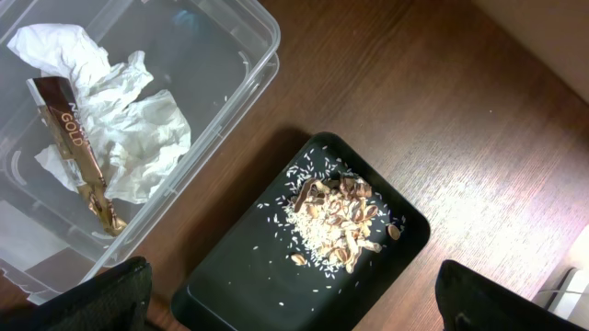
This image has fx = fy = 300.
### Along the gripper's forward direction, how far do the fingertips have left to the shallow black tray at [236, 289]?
199 millimetres

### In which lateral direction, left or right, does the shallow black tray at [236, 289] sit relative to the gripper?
left

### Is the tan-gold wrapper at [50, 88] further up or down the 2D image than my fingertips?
up

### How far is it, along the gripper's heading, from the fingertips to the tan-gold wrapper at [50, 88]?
207 millimetres

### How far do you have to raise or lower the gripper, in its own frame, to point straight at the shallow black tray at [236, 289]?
down by 222 millimetres

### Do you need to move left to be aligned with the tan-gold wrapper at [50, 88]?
yes

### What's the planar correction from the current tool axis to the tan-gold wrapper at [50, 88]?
left by 227 millimetres; up by 21 millimetres

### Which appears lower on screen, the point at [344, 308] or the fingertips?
the point at [344, 308]

